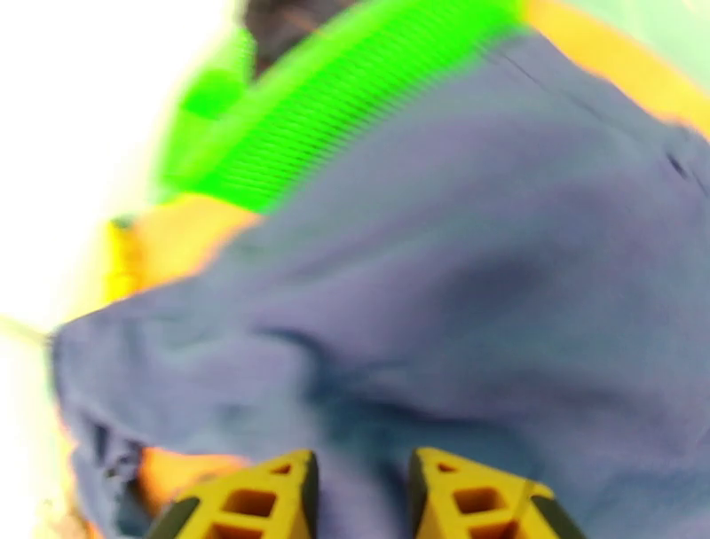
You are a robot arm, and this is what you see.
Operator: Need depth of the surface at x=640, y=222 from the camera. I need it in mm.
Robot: around 146 mm
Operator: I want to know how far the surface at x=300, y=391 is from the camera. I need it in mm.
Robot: around 198 mm
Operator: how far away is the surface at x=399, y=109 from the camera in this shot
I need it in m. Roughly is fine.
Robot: around 0.25 m
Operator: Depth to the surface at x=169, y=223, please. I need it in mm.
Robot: around 443 mm
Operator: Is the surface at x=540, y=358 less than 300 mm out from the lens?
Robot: yes
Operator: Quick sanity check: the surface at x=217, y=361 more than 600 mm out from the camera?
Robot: no
